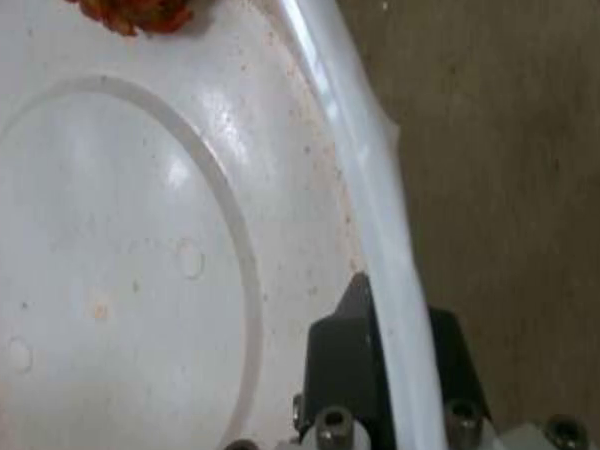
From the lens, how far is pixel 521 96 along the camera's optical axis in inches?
25.83

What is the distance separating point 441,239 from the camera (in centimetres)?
73.9

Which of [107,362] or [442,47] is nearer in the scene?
[107,362]

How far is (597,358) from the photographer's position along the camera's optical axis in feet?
2.259

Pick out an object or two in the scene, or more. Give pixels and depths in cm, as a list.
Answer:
- white container (105, 281): 20.1 cm

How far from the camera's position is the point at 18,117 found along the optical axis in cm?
20.3

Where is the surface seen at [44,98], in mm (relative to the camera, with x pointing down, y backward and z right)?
(-37, -199, -99)

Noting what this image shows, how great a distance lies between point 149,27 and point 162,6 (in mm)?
11

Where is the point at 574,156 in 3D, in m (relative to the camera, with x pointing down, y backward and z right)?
(-0.071, -0.646, 0.378)

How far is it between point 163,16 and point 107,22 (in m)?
0.021

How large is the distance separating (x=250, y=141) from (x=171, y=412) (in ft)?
0.290

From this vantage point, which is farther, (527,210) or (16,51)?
(527,210)

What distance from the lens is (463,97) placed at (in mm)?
684

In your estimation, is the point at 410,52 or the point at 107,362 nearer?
the point at 107,362

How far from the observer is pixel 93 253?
201 millimetres

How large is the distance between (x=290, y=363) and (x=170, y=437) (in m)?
0.057

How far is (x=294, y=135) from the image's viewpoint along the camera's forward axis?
0.174m

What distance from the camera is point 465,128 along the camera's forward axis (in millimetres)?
690
